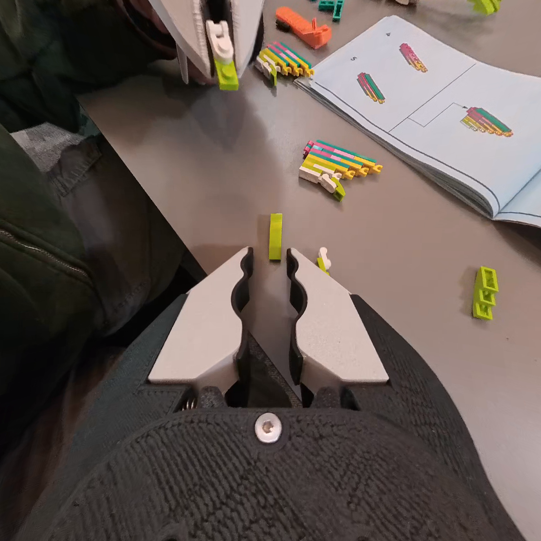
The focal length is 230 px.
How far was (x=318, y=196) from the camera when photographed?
170 mm

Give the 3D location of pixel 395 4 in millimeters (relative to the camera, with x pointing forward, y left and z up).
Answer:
(234, -129, 275)

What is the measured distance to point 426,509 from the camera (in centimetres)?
3.9

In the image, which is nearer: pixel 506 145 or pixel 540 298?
pixel 540 298

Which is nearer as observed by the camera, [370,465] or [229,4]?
[370,465]

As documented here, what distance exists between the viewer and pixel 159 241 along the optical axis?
0.342m

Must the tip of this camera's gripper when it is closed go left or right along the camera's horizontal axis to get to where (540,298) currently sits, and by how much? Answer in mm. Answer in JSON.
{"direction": "right", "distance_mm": 165}

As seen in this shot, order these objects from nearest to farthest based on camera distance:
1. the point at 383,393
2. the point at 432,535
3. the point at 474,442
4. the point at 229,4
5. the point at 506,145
the point at 432,535, the point at 383,393, the point at 229,4, the point at 474,442, the point at 506,145

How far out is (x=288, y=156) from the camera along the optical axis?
183 mm

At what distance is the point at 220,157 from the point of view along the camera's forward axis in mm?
186

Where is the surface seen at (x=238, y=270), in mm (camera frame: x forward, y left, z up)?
(110, 15, 0)

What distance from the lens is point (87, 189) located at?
0.281 metres

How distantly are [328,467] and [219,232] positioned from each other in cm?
14.6

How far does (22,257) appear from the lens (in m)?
0.183

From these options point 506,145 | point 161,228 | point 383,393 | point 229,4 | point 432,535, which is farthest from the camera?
point 161,228

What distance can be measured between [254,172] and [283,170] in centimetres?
2.3

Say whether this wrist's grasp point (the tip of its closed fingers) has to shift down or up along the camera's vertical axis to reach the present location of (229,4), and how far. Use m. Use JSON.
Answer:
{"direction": "up", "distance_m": 0.097}

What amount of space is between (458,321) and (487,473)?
75mm

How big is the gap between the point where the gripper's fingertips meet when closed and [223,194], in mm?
62

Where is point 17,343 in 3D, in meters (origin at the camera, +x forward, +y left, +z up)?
(0.175, 0.195, -0.056)

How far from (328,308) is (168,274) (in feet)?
1.162

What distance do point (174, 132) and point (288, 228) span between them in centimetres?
13.6

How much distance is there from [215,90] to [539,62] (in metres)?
0.286

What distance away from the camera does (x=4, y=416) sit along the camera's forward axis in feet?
0.618

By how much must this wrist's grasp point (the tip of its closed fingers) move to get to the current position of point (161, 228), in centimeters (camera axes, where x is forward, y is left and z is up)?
(18.4, 16.2, 4.9)

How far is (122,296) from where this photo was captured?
0.329 m

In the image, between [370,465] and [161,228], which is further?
[161,228]
